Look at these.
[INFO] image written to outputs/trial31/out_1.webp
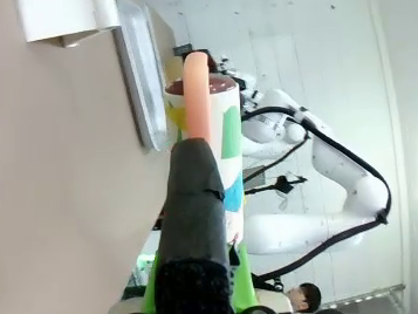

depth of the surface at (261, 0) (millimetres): 4080
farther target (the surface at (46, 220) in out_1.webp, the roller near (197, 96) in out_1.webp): surface at (46, 220) in out_1.webp
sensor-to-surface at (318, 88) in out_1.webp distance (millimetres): 4151
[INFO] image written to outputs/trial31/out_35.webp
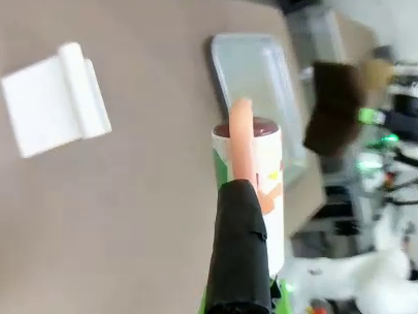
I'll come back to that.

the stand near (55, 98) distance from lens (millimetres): 415
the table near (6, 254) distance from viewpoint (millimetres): 388
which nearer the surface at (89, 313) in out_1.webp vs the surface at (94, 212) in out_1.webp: surface at (89, 313) in out_1.webp
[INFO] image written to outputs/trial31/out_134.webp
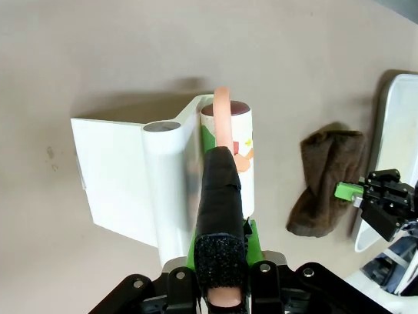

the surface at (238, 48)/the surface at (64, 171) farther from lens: surface at (238, 48)
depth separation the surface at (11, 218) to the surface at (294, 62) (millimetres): 85
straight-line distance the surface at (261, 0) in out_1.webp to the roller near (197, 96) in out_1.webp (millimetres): 4237
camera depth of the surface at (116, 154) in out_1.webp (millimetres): 690
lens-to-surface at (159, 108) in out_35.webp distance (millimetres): 631
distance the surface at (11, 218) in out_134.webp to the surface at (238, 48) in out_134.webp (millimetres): 273
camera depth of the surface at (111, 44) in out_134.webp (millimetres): 204
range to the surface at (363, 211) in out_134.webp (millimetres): 305
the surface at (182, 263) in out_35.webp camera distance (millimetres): 614
